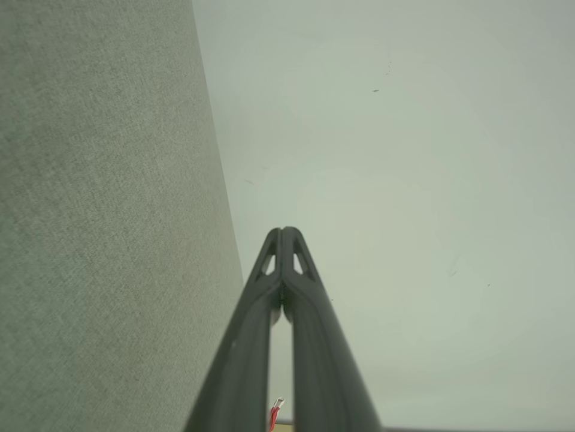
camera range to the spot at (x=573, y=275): 600 mm.
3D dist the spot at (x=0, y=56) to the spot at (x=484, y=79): 591 mm.
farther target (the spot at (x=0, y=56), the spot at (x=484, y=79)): The spot at (x=484, y=79).
